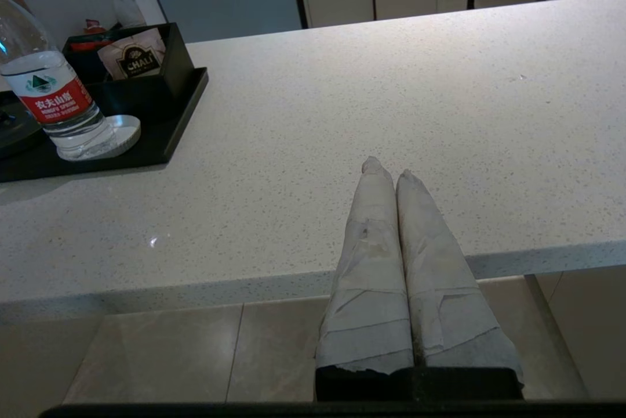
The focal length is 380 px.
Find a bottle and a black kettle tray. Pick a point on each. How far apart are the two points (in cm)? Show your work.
Bottle: pixel (26, 58), depth ≈ 37.5 cm
Black kettle tray: pixel (37, 163), depth ≈ 43.9 cm
Offset across the image ≈ 10.8 cm
Depth offset = 43.9 - 37.5 = 6.4 cm
Straight-line distance = sqrt(offset across the image^2 + depth offset^2) = sqrt(10.8^2 + 6.4^2) = 12.6 cm
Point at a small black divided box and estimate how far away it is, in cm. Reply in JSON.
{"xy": [158, 97], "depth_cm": 49.4}
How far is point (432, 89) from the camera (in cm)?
48.9
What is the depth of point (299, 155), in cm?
41.8
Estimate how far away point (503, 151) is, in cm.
38.2
